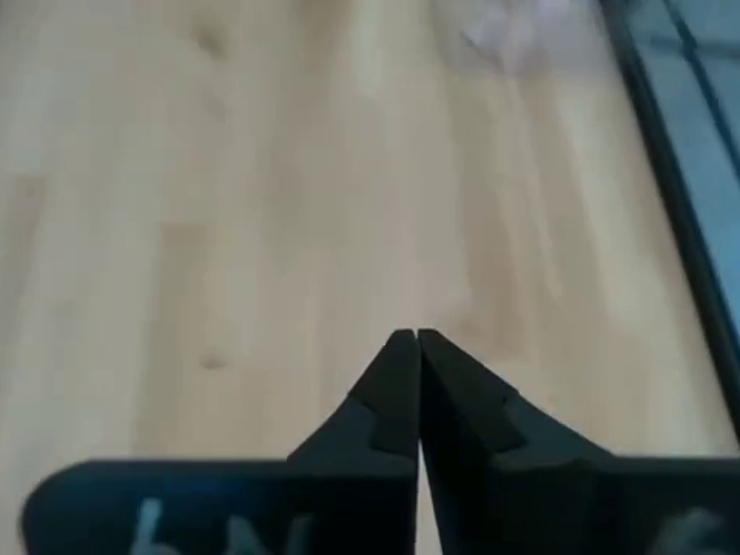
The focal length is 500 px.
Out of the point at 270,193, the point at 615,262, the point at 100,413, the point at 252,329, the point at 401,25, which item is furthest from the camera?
the point at 401,25

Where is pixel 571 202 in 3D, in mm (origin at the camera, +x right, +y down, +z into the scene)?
(202, -75, 503)

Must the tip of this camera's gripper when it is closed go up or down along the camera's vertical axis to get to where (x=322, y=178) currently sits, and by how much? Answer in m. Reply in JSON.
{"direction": "up", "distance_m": 0.109}

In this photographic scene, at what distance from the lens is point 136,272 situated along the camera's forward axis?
15.12 inches

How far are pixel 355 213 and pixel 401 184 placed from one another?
0.057 metres

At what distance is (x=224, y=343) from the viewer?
0.376 metres

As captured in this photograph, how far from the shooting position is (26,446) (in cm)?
31.8

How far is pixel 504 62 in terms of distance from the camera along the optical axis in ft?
1.846

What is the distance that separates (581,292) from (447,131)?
0.204m

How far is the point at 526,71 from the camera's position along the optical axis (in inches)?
22.23

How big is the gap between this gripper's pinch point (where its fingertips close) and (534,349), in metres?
0.348

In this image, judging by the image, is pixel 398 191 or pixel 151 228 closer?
pixel 151 228

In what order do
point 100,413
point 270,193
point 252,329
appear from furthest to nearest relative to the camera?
point 270,193 > point 252,329 > point 100,413

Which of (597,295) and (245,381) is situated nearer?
(245,381)

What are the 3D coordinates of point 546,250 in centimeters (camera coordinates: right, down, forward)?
(16.7, -2.6, 47.4)

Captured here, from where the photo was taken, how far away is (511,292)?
17.62 inches

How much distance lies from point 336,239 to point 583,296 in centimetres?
23.3

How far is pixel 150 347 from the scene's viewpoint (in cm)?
36.3

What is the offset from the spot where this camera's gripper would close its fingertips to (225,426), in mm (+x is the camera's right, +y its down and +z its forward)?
(-111, 87, 241)

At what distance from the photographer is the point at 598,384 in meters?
0.426

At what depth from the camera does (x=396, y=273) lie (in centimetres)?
43.1

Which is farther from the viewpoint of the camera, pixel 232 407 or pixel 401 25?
pixel 401 25

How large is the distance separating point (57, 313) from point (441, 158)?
358 millimetres

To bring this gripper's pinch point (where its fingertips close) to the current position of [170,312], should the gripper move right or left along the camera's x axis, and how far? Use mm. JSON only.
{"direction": "left", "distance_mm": 161}

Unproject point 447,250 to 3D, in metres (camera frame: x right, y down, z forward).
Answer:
(0.070, -0.024, 0.451)

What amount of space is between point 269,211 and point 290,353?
127mm

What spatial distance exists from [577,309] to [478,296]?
9.5 cm
